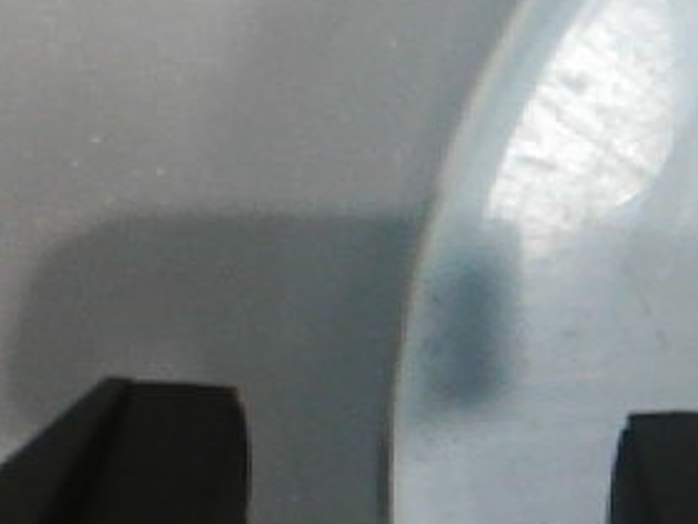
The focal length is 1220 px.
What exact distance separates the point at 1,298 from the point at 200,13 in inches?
1.47

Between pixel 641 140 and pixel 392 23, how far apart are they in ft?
0.115

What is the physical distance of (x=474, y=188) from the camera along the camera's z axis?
0.144 meters

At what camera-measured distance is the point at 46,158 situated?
13.2 cm

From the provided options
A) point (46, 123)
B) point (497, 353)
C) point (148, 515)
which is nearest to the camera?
point (148, 515)

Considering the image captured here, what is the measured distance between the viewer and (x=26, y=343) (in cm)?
13.8

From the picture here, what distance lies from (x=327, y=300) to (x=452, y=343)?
0.016m

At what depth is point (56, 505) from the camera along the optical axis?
9.4 centimetres

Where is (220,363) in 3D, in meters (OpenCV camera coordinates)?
(-0.015, 0.012, 0.145)

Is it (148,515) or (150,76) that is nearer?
(148,515)

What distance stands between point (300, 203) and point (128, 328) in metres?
0.024

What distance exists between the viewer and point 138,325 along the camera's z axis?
0.462 ft

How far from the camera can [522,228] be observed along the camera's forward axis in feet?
0.482

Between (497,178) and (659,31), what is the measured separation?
2.7 centimetres

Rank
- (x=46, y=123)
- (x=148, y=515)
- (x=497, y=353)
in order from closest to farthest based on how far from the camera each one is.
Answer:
1. (x=148, y=515)
2. (x=46, y=123)
3. (x=497, y=353)

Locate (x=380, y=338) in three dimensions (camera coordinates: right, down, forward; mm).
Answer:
(4, 9, 150)

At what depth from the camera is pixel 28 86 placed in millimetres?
129

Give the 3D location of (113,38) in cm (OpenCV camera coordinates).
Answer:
(-2.5, -2.3, 13.0)

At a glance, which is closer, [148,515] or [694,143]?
[148,515]

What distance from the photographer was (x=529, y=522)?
16.1cm

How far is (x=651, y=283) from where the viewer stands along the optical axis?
0.507 feet

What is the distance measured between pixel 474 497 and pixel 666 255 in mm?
40

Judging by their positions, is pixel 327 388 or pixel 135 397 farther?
pixel 327 388
